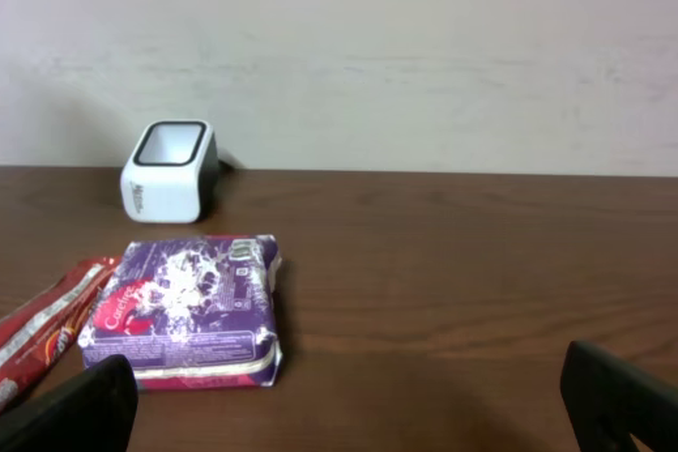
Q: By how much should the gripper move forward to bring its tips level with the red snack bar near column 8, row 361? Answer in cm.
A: 14.7 cm
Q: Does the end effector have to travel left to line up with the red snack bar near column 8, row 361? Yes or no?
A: yes
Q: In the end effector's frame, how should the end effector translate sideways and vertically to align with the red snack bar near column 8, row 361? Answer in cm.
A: left by 22.3 cm, then down by 12.4 cm
